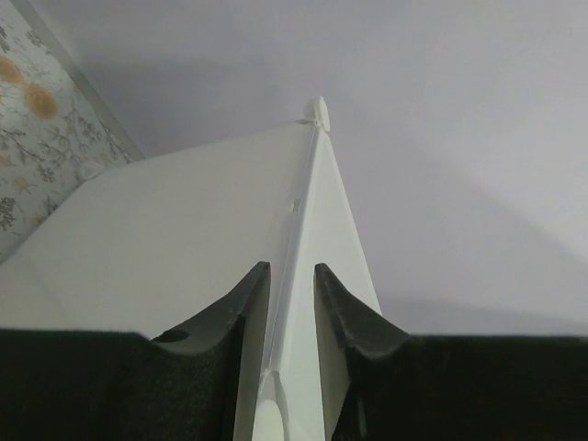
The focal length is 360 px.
* **more remote of the point at [219, 398] and the point at [465, 192]:** The point at [465, 192].
* **which farther the point at [148, 188] or the point at [73, 96]:** The point at [73, 96].
* **the point at [18, 283] depth:** 302 mm.
* **farther of the point at [532, 23] and the point at [471, 213]:** The point at [471, 213].
* **direct distance the point at [148, 188]–the point at [73, 96]:** 219 mm.
